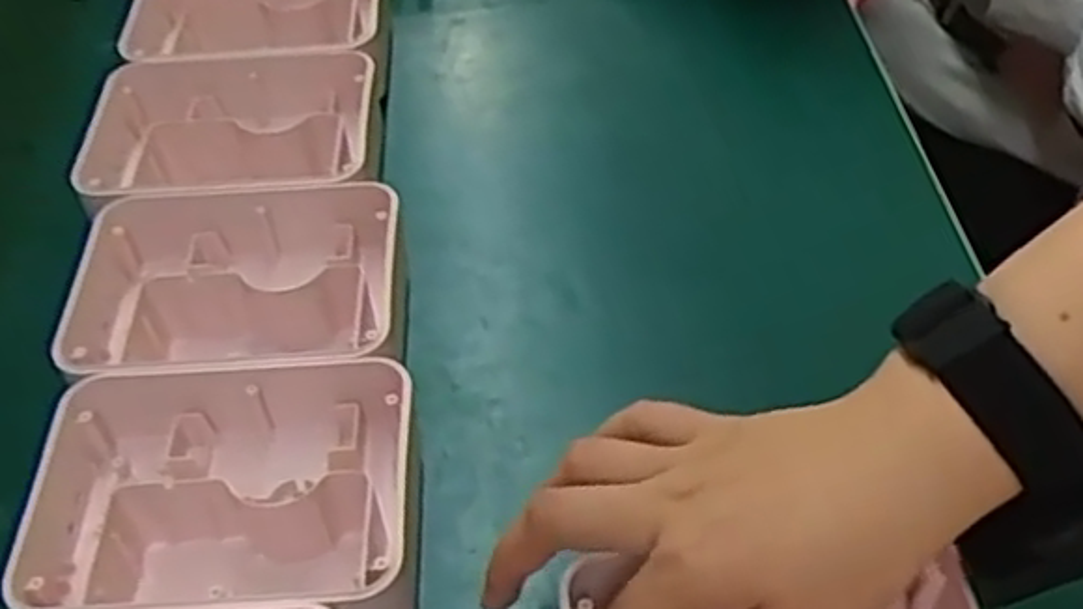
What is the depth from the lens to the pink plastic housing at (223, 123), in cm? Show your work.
Edges: (87, 130), (371, 115)
Real size across the line of sight: about 13.5 cm
Apparent size = sqrt((371 - 87)^2 + (130 - 115)^2) = 284 px
Focal length: about 1130 px
Depth = focal length * real size / apparent size = 1130 * 13.5 / 284 = 53.7 cm
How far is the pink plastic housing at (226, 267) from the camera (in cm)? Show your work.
Edges: (67, 298), (394, 276)
Real size across the line of sight: about 13.7 cm
Apparent size = sqrt((394 - 67)^2 + (298 - 276)^2) = 328 px
Depth = focal length * real size / apparent size = 1130 * 13.7 / 328 = 47.2 cm
